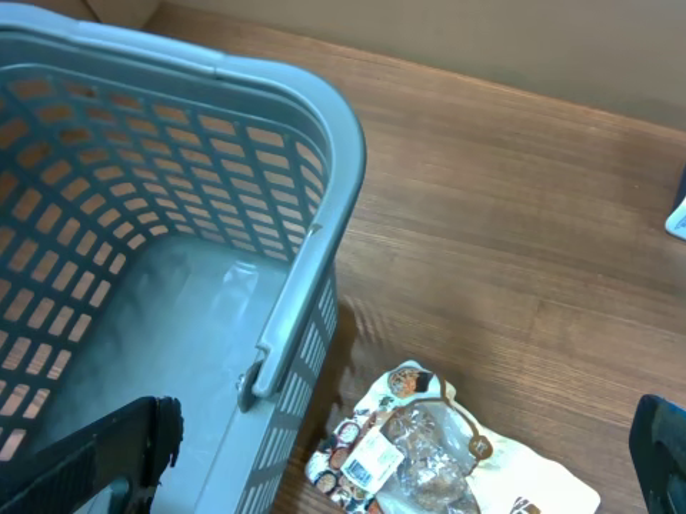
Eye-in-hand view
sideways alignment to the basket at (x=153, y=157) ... Left: 199 millimetres
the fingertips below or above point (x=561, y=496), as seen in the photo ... Above
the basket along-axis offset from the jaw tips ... 297 millimetres
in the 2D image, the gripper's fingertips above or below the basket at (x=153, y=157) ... Below
